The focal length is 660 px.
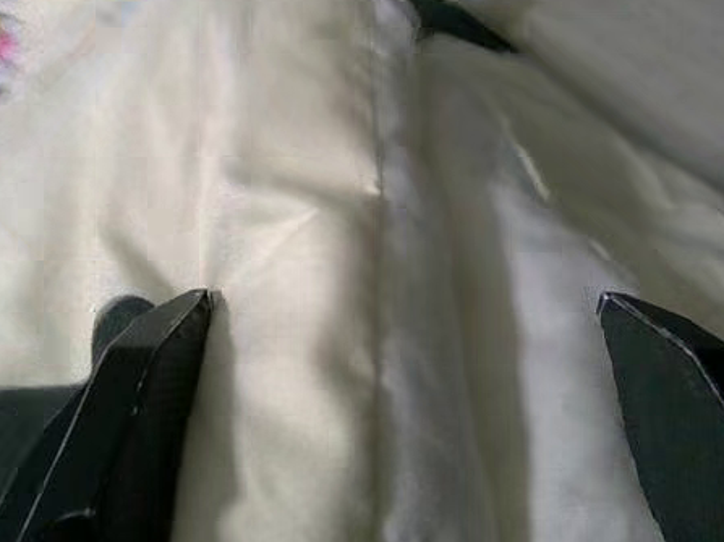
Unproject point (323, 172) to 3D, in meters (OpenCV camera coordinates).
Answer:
(-0.008, -0.020, 0.128)

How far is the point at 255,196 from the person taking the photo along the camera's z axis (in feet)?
0.41

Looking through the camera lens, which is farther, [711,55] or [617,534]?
[711,55]

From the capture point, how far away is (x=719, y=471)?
3.11 inches

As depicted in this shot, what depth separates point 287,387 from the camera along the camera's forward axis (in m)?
0.10

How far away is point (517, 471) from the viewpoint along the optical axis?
106 mm

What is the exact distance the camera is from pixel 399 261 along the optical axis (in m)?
0.11

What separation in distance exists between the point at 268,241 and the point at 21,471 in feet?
0.18

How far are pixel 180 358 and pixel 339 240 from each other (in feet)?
0.11

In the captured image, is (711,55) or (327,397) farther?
(711,55)

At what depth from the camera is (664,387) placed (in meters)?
0.09

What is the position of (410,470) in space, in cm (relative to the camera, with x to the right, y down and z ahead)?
(0.6, 2.6, 8.9)

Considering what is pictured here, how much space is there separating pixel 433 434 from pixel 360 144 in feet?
0.21

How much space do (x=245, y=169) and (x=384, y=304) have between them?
4.7 cm

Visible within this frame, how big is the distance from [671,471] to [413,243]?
55 millimetres

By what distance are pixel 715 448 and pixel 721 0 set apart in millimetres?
994

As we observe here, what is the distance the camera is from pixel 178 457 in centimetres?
8.7

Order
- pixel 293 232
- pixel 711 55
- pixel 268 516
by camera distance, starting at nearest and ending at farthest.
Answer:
pixel 268 516 < pixel 293 232 < pixel 711 55

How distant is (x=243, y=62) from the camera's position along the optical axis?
0.522 feet

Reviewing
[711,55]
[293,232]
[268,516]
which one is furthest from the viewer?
[711,55]

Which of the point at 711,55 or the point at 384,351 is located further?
the point at 711,55

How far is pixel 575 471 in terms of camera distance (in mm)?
102

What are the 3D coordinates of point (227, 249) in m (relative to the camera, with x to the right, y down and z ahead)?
(-0.025, -0.004, 0.122)
